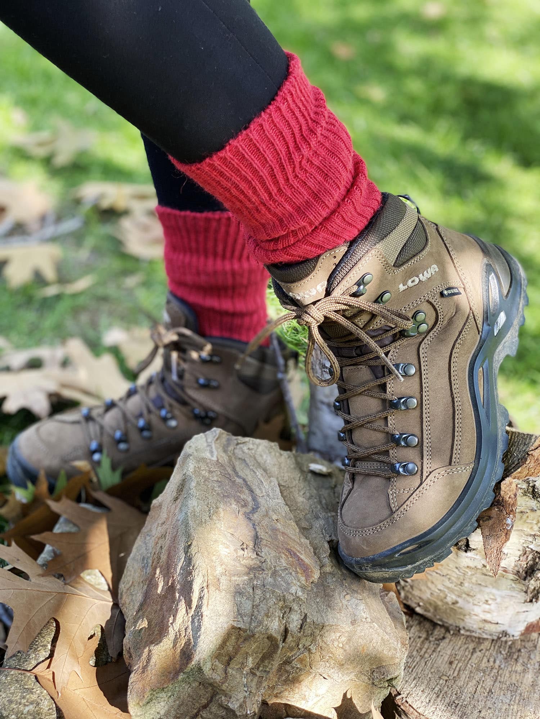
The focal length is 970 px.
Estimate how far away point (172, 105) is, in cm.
55.2
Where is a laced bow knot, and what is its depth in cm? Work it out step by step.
Pixel: (327, 342)
Edges: (247, 345), (410, 325)
Span in pixels = sqrt((410 - 247)**2 + (345 - 325)**2) = 164 px
Actual span ~ 10.7 cm
Distance from the camera = focal length * actual span / span in pixels = 970 * 10.7 / 164 = 63.3 cm
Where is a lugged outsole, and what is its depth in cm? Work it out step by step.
Pixel: (496, 475)
Edges: (401, 578), (525, 276)
Span in pixels = sqrt((525 - 401)**2 + (578 - 276)**2) = 326 px
Actual span ~ 21.3 cm
Distance from the camera = focal length * actual span / span in pixels = 970 * 21.3 / 326 = 63.4 cm
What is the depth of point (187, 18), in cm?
53.9
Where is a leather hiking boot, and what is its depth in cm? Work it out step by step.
Pixel: (412, 381)
Edges: (397, 197), (414, 571)
Span in pixels = sqrt((414 - 397)**2 + (571 - 197)**2) = 374 px
Actual span ~ 24.8 cm
Distance from the camera = focal length * actual span / span in pixels = 970 * 24.8 / 374 = 64.3 cm
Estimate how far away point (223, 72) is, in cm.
55.6
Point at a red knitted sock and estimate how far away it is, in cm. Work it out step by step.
Pixel: (292, 177)
Edges: (288, 53), (312, 256)
Span in pixels = sqrt((312 - 288)**2 + (256 - 53)**2) = 204 px
Actual span ~ 12.5 cm
Distance from the camera = focal length * actual span / span in pixels = 970 * 12.5 / 204 = 59.4 cm
